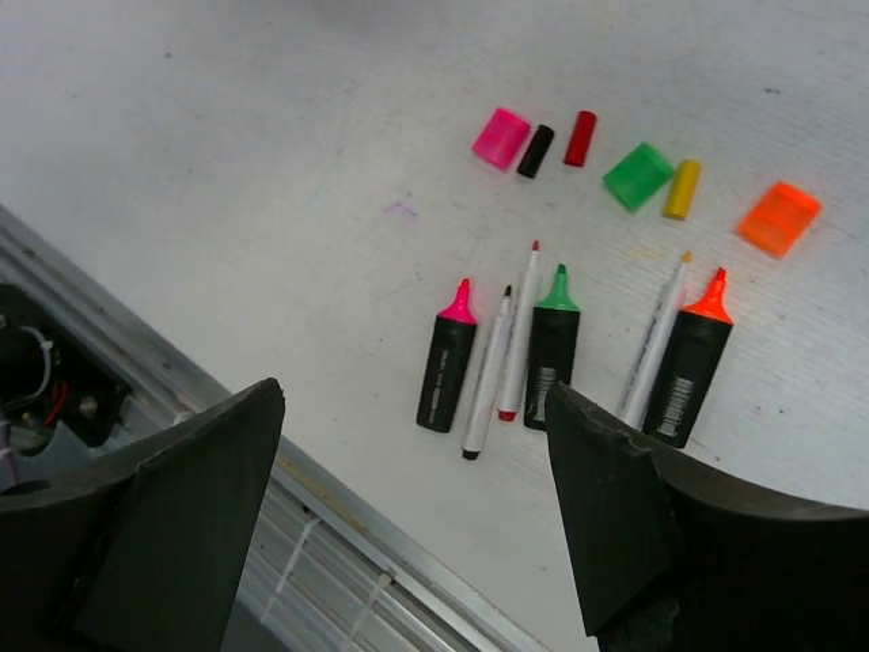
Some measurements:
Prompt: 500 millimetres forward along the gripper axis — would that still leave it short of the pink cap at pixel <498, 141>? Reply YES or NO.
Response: NO.

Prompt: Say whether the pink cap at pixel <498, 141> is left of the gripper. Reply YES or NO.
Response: NO.

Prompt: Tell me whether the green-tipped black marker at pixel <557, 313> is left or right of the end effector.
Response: Right.

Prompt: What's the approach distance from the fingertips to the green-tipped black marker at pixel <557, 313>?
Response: 123 millimetres.

